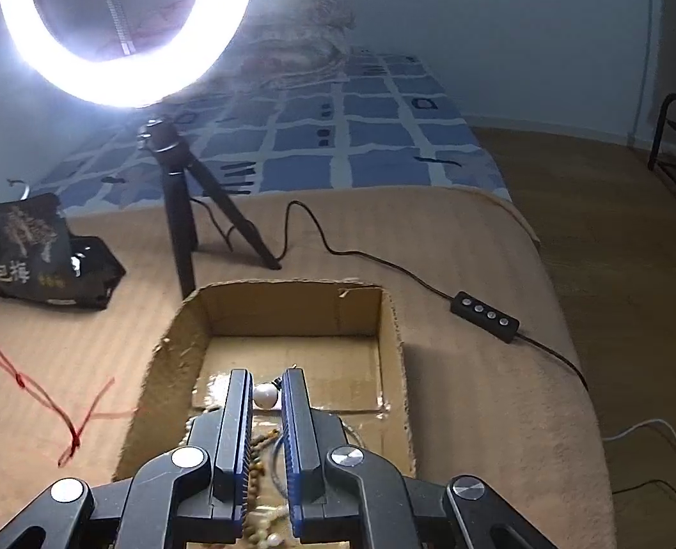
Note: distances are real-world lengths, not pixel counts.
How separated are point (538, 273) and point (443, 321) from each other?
15.0 centimetres

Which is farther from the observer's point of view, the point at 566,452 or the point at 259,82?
the point at 259,82

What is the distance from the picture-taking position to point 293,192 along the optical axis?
55.1 cm

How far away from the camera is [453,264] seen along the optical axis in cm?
42.5

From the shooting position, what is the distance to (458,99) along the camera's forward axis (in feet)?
4.83

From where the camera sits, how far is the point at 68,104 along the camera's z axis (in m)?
0.84

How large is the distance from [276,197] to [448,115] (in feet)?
1.62

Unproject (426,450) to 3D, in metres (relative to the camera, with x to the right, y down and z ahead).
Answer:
(0.071, 0.130, 0.272)

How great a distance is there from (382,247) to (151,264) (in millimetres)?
282

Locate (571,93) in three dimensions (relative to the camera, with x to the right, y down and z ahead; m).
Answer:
(1.067, -0.775, 1.382)

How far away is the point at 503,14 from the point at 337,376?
1.56 metres

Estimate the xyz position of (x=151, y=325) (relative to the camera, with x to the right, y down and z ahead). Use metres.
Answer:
(-0.193, 0.054, 0.374)

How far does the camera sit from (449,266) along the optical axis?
1.389ft

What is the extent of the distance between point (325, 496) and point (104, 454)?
0.945ft

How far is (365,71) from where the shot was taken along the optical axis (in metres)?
1.11

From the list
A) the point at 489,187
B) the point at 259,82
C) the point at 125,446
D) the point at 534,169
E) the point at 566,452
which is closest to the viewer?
the point at 125,446

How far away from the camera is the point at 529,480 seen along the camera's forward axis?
246mm

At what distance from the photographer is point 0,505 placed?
0.21 m

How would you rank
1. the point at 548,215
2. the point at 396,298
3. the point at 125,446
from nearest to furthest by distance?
the point at 125,446 < the point at 396,298 < the point at 548,215

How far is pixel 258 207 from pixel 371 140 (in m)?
0.29

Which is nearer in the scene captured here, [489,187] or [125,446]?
[125,446]

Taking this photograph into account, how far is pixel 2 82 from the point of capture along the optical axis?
581mm

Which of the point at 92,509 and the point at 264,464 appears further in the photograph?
the point at 264,464
